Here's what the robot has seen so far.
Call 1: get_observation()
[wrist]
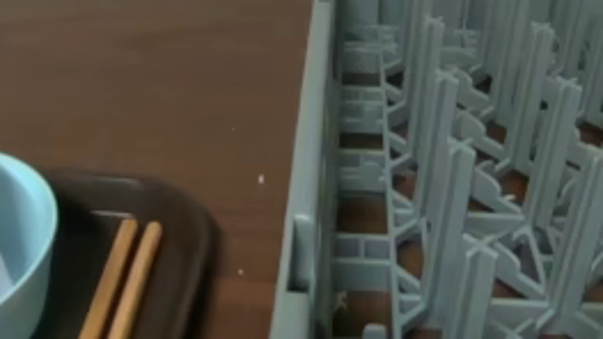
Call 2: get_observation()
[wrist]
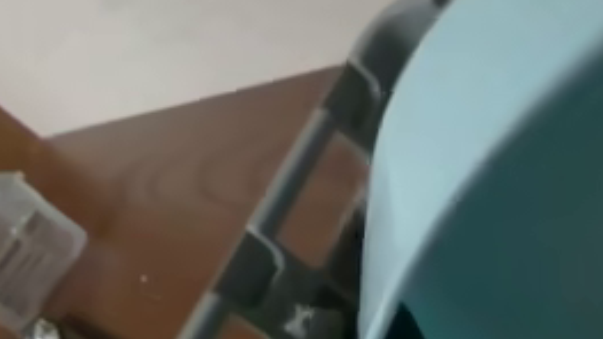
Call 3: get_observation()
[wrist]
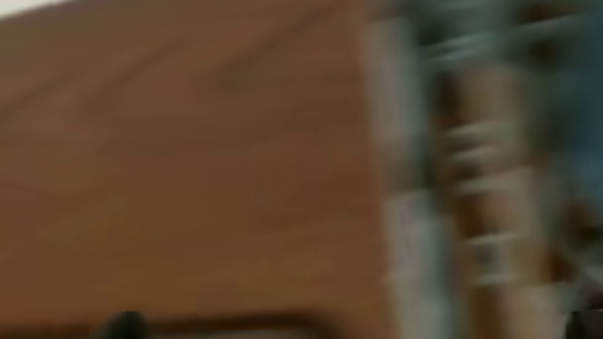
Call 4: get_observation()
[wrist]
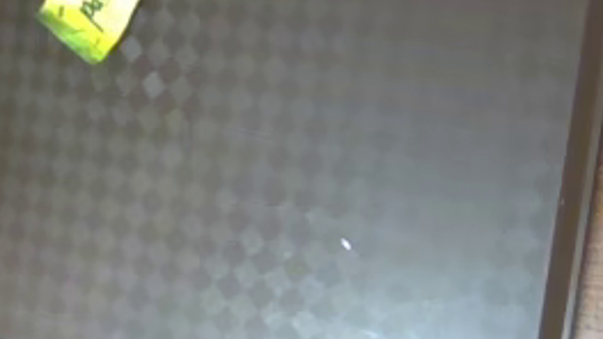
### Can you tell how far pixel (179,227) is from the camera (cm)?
40.8 cm

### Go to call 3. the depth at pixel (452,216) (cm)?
41.5 cm

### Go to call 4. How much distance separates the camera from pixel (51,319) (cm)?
44.2 cm

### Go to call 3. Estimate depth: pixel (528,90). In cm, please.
42.6 cm

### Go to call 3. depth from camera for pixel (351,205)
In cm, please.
46.0 cm

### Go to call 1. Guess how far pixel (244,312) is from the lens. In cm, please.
32.8 cm

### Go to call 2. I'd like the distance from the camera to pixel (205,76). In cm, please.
75.9 cm

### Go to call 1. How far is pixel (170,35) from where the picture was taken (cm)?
53.5 cm

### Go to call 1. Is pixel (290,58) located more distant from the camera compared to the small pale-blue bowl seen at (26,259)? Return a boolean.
true

